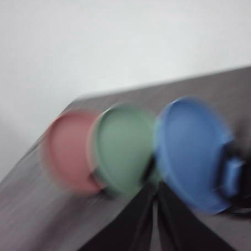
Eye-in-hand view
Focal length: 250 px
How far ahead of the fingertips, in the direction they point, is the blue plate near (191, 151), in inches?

11.6in

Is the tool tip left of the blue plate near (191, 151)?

yes

